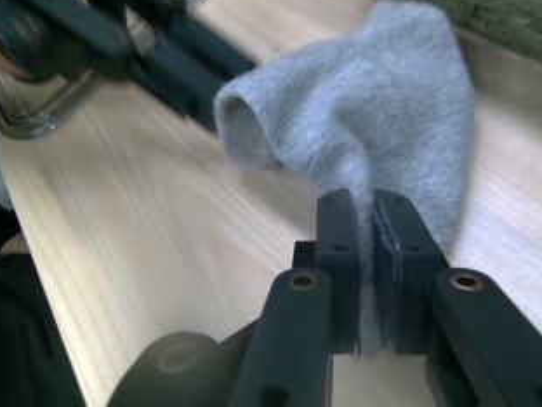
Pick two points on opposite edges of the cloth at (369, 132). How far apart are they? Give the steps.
True size ≈ 6.6 cm
Edge pixels: (309, 46), (447, 244)
Size in pixels = √((447 − 309)² + (244 − 46)²) = 241 px
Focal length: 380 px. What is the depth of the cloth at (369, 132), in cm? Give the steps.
Distance = focal length × true size ÷ size in pixels = 380 × 6.6 ÷ 241 = 10.4 cm
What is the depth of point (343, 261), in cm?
7.3
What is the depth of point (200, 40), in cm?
13.4
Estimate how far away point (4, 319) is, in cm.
22.4
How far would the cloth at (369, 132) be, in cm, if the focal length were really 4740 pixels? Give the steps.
Distance = focal length × true size ÷ size in pixels = 4740 × 6.6 ÷ 241 = 129.8 cm
